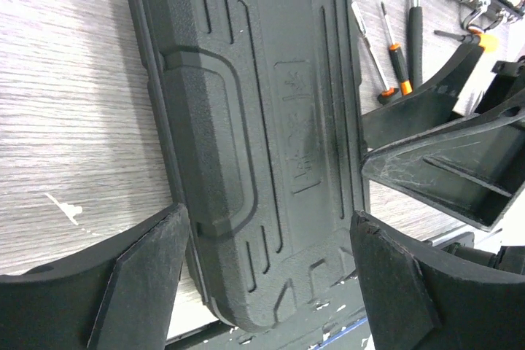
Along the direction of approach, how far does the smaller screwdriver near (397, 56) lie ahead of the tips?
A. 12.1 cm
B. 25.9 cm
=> B. 25.9 cm
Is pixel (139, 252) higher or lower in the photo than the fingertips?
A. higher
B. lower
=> B. lower
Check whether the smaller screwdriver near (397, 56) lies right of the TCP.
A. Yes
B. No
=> A. Yes
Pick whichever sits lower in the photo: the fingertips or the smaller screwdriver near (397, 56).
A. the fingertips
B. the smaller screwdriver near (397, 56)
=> A. the fingertips
